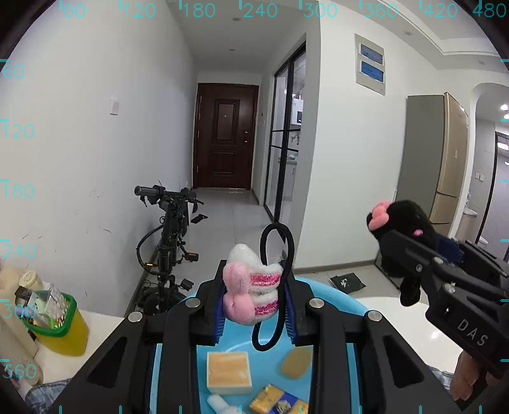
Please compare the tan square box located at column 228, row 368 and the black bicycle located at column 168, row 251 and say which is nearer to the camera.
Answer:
the tan square box
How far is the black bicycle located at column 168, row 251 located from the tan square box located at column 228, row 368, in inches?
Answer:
30.0 inches
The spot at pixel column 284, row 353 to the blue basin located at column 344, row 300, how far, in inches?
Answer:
5.4 inches
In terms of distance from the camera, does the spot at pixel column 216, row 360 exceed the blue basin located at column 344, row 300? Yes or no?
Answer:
no
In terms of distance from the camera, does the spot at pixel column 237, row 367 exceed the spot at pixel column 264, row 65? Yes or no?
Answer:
no
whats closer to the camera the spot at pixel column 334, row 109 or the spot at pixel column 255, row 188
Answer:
the spot at pixel column 334, row 109
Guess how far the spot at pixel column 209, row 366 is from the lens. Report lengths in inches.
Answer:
7.9 inches
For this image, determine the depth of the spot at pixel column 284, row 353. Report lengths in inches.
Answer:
10.7 inches
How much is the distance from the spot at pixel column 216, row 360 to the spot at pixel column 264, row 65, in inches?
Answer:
146.4 inches
